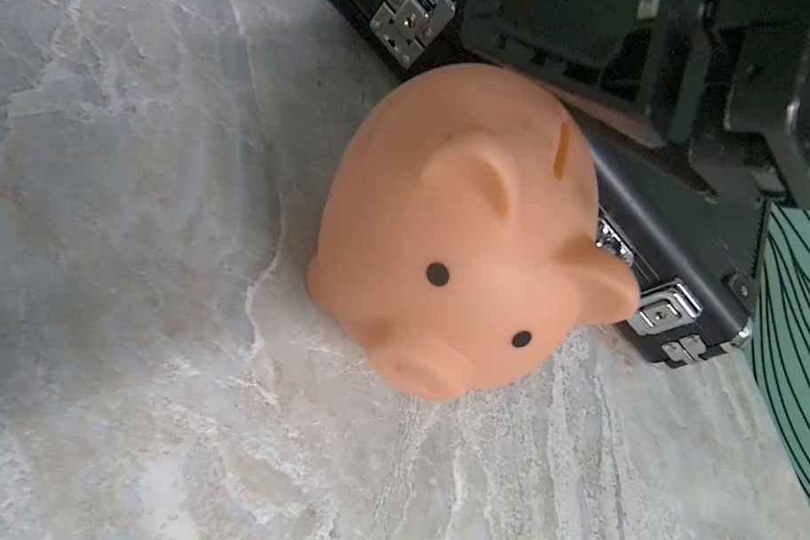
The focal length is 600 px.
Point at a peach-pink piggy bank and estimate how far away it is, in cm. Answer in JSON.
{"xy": [452, 239], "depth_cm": 18.9}
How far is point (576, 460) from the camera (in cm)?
32.9
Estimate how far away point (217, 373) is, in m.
0.226
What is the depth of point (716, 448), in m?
0.415
